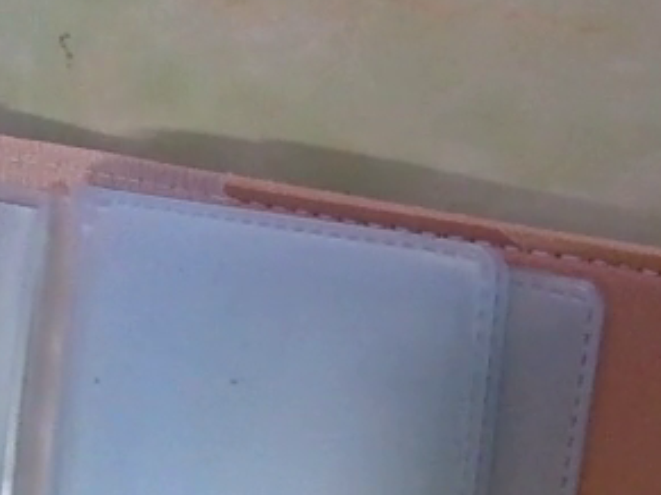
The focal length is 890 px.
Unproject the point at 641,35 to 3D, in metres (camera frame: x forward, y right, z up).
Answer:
(0.087, 0.031, 0.021)

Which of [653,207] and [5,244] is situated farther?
[5,244]

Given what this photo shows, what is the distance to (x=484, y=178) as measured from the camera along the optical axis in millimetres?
96

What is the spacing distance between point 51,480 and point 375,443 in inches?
1.90

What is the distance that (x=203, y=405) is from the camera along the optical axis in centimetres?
10.6

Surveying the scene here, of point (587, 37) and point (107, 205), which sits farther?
point (107, 205)

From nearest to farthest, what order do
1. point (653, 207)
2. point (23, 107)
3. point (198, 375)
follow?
point (653, 207) < point (198, 375) < point (23, 107)

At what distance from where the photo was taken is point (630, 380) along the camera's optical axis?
0.09 metres

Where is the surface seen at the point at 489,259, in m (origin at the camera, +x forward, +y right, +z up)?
(0.090, 0.016, -0.001)

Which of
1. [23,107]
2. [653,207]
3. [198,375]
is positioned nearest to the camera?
[653,207]

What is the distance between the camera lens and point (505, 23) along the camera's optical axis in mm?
94

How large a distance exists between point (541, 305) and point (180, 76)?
0.06 metres

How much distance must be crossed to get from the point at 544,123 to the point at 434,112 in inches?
0.50

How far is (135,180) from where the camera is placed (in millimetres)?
119

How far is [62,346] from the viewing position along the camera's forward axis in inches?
4.66

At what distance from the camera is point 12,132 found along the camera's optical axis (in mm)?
131

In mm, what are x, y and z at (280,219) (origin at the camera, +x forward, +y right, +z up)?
(102, -5, 3)

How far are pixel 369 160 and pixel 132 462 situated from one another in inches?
1.87

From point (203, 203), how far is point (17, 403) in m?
0.04

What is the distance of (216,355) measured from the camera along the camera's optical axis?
0.345 feet

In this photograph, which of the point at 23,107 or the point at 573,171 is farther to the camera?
the point at 23,107

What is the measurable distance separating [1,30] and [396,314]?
75 mm

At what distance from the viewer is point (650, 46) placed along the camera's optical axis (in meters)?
0.09
